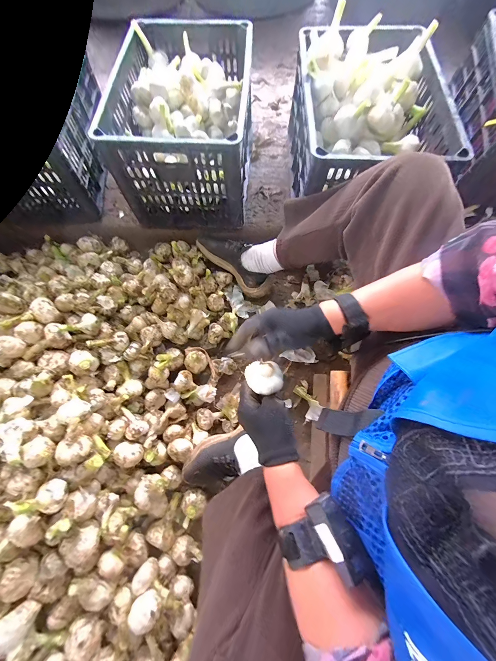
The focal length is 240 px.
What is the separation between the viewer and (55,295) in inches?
24.47

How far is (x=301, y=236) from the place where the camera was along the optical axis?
1.715 ft

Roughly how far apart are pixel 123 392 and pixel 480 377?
61.3 cm

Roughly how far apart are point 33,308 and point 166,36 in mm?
775

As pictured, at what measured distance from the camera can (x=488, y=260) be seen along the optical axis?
0.24 m

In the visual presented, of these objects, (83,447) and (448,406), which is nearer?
(448,406)

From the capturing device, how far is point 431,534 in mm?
152

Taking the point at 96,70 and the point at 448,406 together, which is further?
the point at 96,70

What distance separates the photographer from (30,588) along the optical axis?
0.41 metres

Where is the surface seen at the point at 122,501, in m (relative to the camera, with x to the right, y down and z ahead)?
(-0.277, 0.377, 0.535)

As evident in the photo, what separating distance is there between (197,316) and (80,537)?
1.565ft

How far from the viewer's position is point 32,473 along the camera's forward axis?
0.44 metres

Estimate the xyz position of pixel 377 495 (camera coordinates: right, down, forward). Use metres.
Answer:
(0.119, 0.153, 0.224)

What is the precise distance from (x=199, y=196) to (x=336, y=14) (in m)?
0.56

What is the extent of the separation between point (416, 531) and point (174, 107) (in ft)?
2.87

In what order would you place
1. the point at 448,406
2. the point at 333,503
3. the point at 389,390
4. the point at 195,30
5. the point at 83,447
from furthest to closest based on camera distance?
the point at 195,30 → the point at 83,447 → the point at 389,390 → the point at 333,503 → the point at 448,406

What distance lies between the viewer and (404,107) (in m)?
0.60

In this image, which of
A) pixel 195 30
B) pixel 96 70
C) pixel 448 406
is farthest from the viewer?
pixel 96 70

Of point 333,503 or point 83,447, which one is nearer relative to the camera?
point 333,503

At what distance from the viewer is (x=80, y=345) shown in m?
0.59

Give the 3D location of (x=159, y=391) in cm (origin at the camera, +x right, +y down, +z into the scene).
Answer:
(-21.8, 15.0, 59.4)

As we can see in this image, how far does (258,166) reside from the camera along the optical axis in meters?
0.76

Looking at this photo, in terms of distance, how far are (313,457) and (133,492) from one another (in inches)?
16.38
